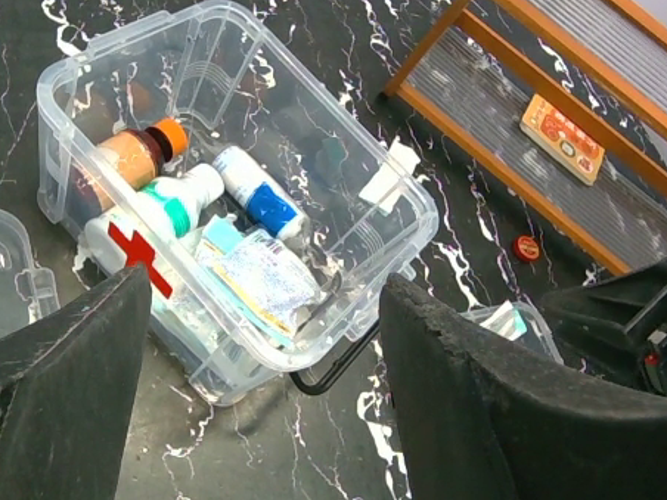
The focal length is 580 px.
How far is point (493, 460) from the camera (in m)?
0.074
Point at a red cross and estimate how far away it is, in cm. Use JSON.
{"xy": [133, 251], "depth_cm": 34.5}
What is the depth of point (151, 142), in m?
0.416
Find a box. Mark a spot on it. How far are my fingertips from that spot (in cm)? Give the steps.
Where the fingertips would meet: pixel (261, 285), depth ≈ 14.9 cm
Box: pixel (205, 67), depth ≈ 43.3 cm
Forward = object depth - fingertip depth = 43.3 - 14.9 = 28.4 cm
Right of the fingertips ≈ -4.5 cm
Down from the fingertips ≈ -12.7 cm
Distance = √(forward² + right² + down²) = √(28.4² + (-4.5)² + (-12.7)²) = 31.4 cm
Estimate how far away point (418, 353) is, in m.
0.112
